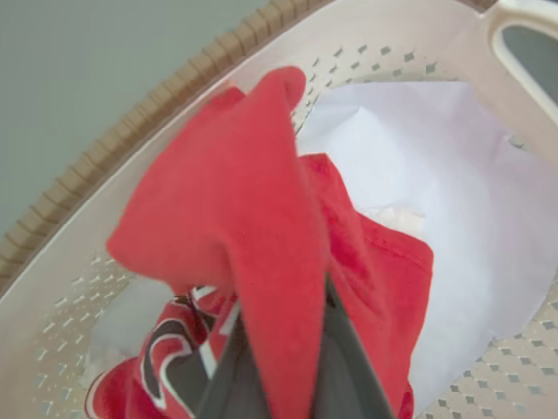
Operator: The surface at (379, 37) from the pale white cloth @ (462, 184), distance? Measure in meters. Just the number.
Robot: 0.110
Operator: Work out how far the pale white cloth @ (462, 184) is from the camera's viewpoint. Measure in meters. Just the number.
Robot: 0.235
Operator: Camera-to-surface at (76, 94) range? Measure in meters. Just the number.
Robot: 0.297
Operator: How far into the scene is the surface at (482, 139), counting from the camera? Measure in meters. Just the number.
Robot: 0.210
